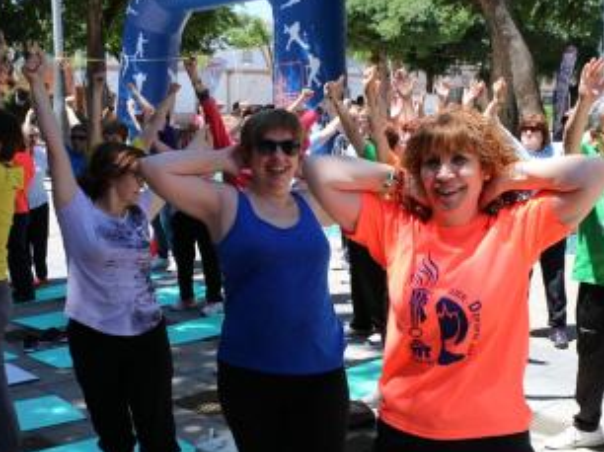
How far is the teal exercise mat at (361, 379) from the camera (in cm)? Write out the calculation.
Edge pixels: (367, 361), (367, 401)
Physical span ≈ 30.2 cm
Span in the image = 401 - 361 = 40 px
Focal length ≈ 920 px
Distance = focal length × physical span / span in the image = 920 × 30.2 / 40 = 694.6 cm
